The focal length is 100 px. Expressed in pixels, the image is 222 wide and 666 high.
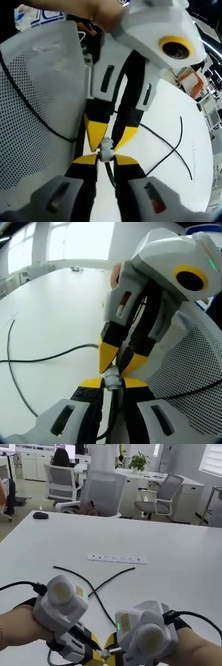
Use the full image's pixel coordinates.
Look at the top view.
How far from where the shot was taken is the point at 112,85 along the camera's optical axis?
8.7 cm

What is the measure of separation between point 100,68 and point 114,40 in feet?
0.101

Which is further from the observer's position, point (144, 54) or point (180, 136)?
point (180, 136)

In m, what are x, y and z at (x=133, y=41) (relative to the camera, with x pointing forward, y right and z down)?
(0.064, 0.019, -0.057)

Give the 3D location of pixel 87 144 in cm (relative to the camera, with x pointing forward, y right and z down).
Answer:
(22.8, -5.9, 8.5)

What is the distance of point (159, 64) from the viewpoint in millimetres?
88

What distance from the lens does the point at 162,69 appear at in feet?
0.332

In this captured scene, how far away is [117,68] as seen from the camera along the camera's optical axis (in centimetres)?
8.3

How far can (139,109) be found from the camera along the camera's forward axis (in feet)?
0.363

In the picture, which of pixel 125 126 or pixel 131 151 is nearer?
pixel 125 126

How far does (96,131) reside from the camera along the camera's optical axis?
0.097m

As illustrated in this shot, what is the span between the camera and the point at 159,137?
12.65 inches

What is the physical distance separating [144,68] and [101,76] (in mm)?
51

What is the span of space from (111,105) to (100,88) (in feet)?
0.065

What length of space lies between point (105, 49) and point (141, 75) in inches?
1.98

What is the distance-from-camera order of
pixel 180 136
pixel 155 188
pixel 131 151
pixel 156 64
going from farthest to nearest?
1. pixel 180 136
2. pixel 131 151
3. pixel 156 64
4. pixel 155 188

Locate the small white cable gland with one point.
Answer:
(106,148)

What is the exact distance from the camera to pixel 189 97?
728mm
